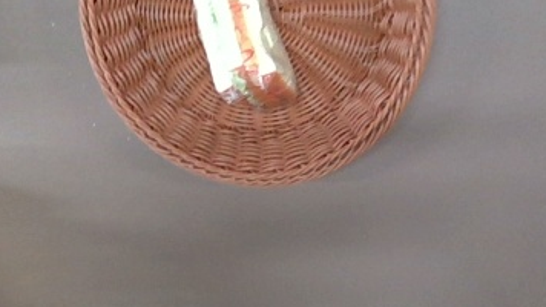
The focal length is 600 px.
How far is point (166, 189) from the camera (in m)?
0.602
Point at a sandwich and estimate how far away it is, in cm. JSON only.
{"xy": [240, 16], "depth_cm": 44.3}
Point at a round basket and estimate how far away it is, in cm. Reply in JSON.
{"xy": [361, 9], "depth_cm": 51.7}
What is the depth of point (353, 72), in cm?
53.4
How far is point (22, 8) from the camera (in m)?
0.552
